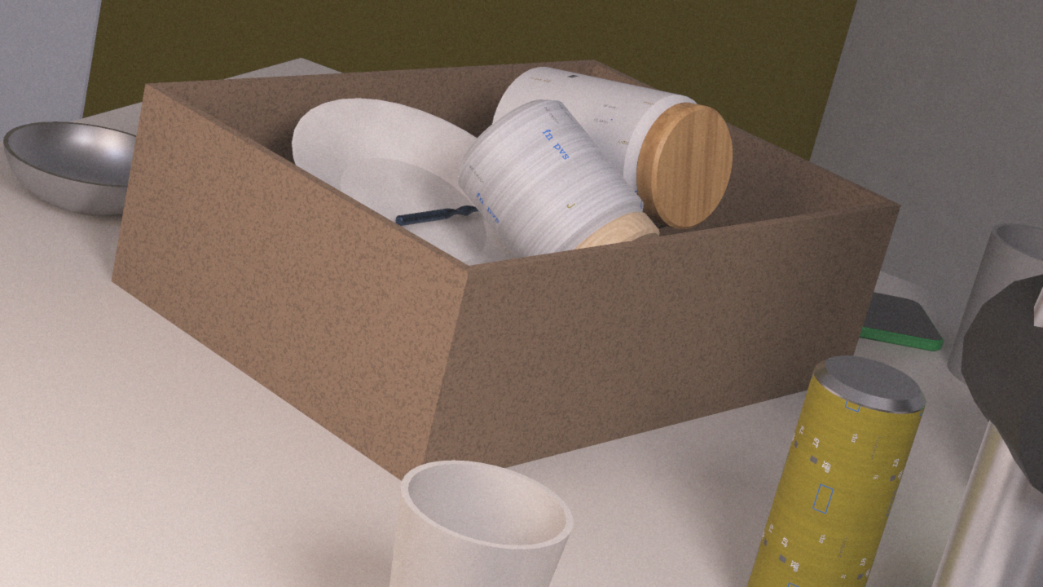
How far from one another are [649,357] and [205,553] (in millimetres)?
308

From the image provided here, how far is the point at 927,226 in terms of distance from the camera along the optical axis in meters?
4.325

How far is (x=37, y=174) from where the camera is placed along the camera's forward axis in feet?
4.111

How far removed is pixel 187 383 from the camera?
1104 mm

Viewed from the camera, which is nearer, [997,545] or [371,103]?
[997,545]

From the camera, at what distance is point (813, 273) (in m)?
1.243

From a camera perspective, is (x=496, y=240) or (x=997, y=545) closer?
(x=997, y=545)

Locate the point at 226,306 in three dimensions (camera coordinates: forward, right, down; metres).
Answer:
(1.136, -0.159, 0.007)

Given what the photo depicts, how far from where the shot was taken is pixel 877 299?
146.0 cm

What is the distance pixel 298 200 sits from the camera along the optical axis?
3.563 feet

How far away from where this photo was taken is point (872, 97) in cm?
445.7

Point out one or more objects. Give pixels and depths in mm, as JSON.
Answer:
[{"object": "bowl", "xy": [72, 161], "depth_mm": 1338}]

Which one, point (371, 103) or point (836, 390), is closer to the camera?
point (836, 390)

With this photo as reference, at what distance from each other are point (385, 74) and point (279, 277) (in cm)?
22.6

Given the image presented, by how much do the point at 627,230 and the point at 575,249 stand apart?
0.146 ft

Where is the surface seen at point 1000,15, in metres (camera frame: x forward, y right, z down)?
(4.153, 0.945, -0.549)

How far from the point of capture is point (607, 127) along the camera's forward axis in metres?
1.192

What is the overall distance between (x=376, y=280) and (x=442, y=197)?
171 millimetres
